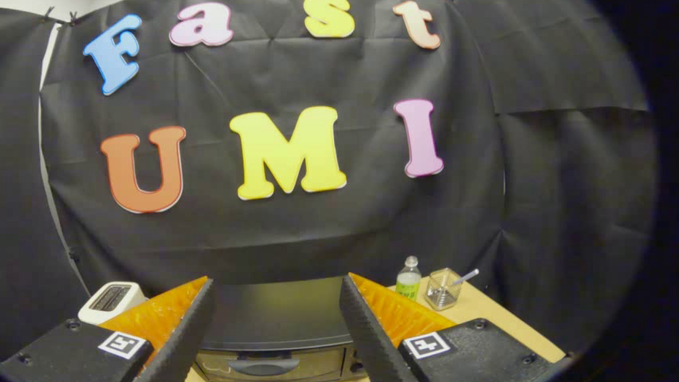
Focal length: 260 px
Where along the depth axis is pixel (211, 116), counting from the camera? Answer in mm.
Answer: Close to 678 millimetres.
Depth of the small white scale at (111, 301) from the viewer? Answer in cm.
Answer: I'd say 36.2 centimetres.
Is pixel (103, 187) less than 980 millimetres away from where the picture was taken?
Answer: Yes.
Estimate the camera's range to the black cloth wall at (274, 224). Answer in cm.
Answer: About 76.5 centimetres.
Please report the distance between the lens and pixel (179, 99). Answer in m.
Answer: It's roughly 0.634 metres from the lens.
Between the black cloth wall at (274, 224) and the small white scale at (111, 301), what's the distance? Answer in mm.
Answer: Around 544 millimetres, point to point.
